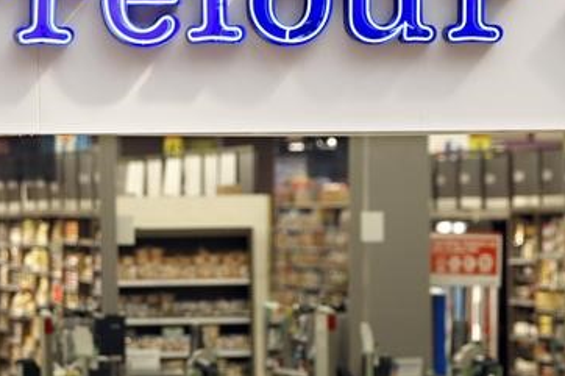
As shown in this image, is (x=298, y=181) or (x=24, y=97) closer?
(x=24, y=97)

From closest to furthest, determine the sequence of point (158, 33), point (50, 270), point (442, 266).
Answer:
point (158, 33)
point (442, 266)
point (50, 270)

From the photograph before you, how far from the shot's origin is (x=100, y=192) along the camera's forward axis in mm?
18527

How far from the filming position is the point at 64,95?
829 cm

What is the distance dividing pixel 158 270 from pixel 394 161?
3.01 meters

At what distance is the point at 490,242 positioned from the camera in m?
17.4

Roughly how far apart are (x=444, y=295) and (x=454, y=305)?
0.31m

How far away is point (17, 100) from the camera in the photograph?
827 cm

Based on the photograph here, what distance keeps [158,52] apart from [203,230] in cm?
1079

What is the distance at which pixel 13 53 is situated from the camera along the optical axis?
27.1ft

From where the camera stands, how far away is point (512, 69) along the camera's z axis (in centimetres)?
852

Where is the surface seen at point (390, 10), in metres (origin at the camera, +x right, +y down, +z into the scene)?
(0.40, -0.66, 8.47)

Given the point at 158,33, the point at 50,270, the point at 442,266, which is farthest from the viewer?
the point at 50,270

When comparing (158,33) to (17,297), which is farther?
(17,297)

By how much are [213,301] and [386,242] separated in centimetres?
247

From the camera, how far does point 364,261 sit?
17.2 meters

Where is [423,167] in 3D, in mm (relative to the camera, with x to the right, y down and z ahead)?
(1050, -151, 16853)

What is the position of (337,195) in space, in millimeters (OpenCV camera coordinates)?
(484, 68, 19780)

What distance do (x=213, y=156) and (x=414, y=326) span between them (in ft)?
11.2

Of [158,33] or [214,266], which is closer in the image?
[158,33]

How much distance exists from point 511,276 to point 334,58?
43.3 ft

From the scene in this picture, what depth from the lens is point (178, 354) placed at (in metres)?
18.9

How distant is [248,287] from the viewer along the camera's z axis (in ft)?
62.6
